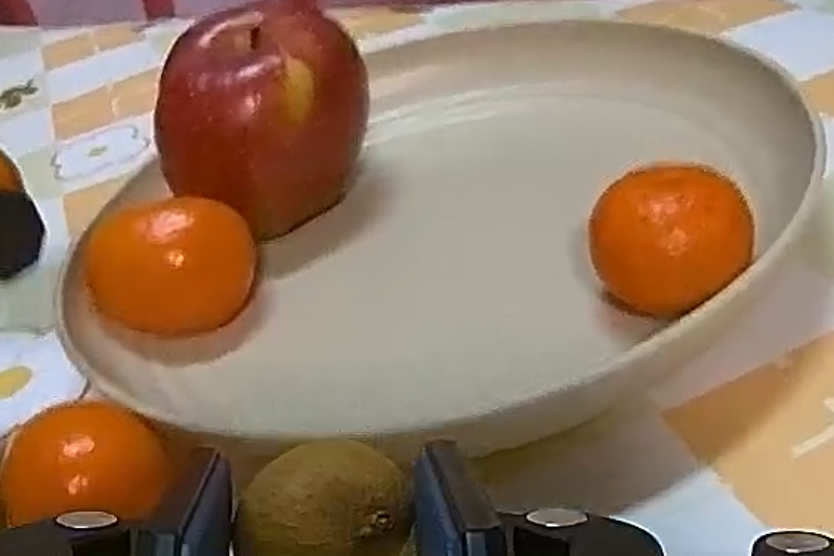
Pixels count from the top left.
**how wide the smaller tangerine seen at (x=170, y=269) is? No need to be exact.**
0.04 metres

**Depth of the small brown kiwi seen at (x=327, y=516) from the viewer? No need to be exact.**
0.13 metres

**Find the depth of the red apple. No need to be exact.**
0.29 metres

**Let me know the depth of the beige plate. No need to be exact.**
0.27 metres

